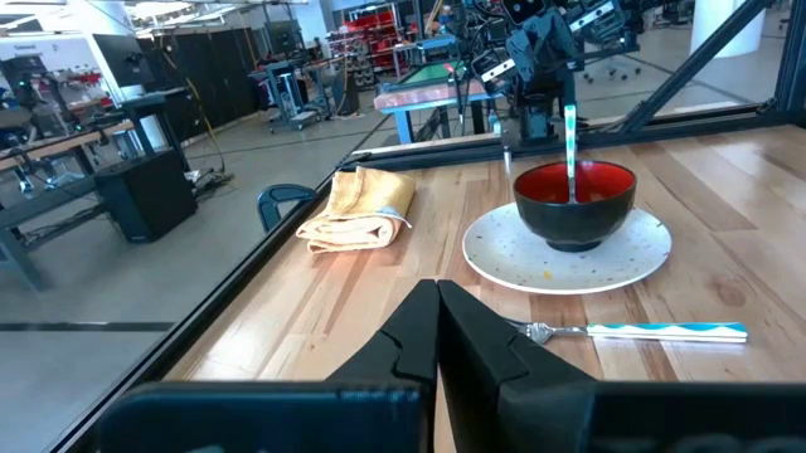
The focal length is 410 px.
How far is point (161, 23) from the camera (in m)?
4.489
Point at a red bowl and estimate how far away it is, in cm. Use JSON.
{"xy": [574, 225], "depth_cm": 37.4}
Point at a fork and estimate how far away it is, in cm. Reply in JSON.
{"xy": [720, 332], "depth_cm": 28.2}
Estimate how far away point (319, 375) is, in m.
0.330
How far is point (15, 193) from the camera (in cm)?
296.1
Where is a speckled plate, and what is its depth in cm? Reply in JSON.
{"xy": [510, 256], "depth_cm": 43.4}
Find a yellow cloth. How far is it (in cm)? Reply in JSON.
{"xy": [359, 220], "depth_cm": 49.0}
